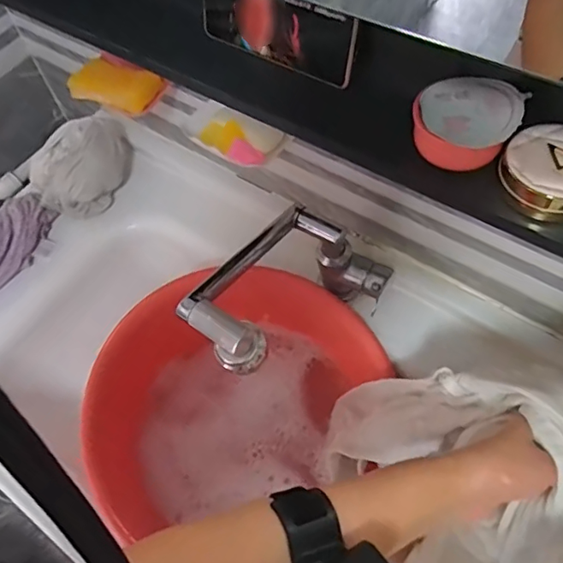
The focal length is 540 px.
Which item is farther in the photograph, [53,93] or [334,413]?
[53,93]

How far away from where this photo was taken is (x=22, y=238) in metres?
0.81

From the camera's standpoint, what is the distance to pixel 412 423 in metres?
0.56

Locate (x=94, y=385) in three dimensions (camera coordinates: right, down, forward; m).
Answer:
(-0.217, 0.121, 0.627)

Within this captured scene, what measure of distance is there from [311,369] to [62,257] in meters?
0.41

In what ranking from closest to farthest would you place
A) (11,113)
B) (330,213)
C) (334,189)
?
(334,189)
(330,213)
(11,113)

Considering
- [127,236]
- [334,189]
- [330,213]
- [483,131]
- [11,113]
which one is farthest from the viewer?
[11,113]

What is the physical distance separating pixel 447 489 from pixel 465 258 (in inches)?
13.00

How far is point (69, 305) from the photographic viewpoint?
79.6cm

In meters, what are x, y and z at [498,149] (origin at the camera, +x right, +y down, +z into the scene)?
(0.167, -0.102, 0.415)

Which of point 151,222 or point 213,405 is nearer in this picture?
point 213,405

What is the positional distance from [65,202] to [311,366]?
1.504ft

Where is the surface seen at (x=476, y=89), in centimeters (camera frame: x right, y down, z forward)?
(15.3, -15.1, 42.6)

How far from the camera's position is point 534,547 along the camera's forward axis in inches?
16.75

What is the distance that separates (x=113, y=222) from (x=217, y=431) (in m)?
0.38

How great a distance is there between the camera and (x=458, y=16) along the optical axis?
2.56 m

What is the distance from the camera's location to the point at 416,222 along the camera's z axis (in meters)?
0.65

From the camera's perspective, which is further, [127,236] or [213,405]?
[127,236]

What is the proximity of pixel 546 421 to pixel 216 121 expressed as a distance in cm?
50.2

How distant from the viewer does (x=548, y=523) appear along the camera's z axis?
1.327 ft

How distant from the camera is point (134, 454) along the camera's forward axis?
64.7cm

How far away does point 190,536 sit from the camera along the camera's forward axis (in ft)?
1.07

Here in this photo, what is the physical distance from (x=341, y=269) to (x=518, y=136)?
0.28m
